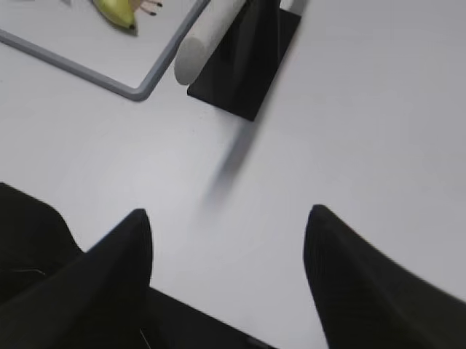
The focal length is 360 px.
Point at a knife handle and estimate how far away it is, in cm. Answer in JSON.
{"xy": [207, 33], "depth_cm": 22.3}
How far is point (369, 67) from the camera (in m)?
0.413
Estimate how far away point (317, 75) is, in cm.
40.3
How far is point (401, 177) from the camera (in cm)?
36.3
